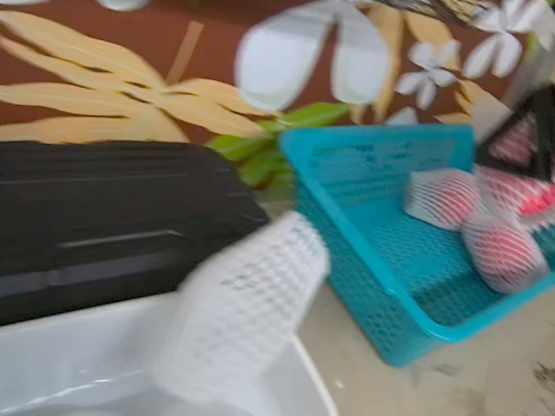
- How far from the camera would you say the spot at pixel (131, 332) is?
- About 37.7 cm.
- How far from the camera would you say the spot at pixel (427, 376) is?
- About 46.0 cm.
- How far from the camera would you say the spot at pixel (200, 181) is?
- About 48.0 cm.
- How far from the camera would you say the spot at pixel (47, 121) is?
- About 48.6 cm.
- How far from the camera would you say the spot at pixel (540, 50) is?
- About 67.9 cm.
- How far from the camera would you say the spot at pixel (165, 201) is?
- About 45.0 cm.
